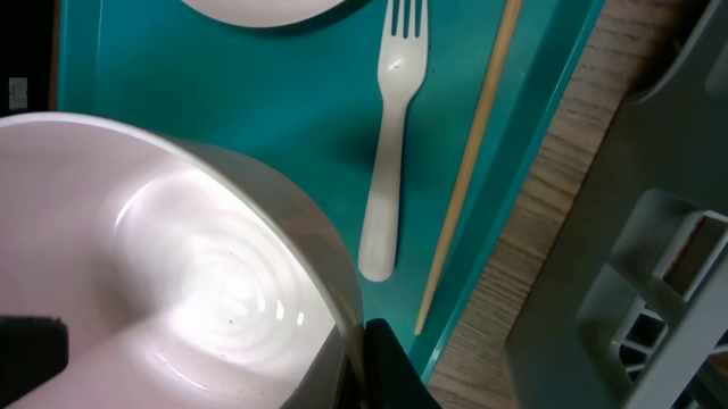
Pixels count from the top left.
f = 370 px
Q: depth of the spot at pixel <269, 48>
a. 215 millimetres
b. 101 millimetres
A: a
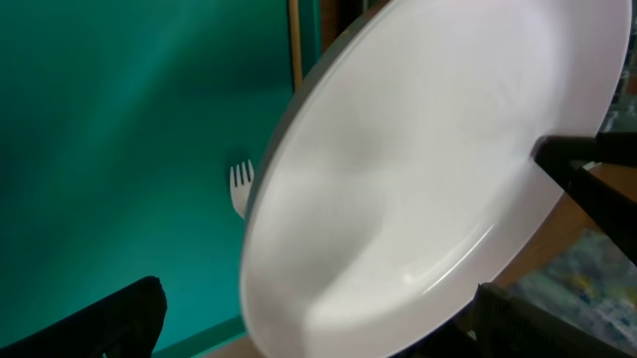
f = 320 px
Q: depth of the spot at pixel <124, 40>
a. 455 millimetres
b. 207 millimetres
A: b
